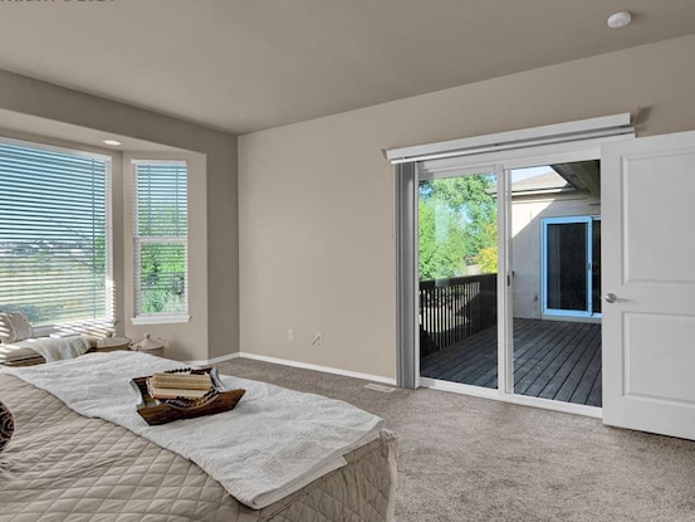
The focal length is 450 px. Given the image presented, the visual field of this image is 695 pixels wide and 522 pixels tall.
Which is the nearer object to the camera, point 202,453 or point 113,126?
point 202,453

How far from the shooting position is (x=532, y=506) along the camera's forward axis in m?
2.11

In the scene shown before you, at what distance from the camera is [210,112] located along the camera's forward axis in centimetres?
461

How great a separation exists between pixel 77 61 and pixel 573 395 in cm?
451

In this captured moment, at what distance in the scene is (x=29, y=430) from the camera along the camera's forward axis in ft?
4.90

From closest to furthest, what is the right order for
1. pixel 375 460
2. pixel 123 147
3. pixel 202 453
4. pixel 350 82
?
pixel 202 453
pixel 375 460
pixel 350 82
pixel 123 147

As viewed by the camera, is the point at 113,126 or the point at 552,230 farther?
the point at 113,126

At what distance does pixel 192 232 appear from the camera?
5173 mm

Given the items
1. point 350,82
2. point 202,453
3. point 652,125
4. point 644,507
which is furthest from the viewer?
point 350,82

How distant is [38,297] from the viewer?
14.5 feet

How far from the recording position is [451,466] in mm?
2546

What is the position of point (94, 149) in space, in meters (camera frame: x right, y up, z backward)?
(-2.63, 1.17, -4.79)

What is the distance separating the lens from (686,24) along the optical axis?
2793 millimetres

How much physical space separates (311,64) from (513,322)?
264 cm

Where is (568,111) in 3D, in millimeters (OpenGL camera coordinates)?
(1683, 1136, -3366)

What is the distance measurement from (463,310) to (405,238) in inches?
33.1

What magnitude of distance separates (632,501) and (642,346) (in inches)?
46.7

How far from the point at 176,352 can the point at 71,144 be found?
2414mm

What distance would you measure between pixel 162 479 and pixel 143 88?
12.1ft

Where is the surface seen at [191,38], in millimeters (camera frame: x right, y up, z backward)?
(-1033, 1478, -3029)

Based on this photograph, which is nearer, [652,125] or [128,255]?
[652,125]

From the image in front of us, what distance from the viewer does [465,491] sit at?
2.27 meters

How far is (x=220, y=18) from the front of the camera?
2.77m
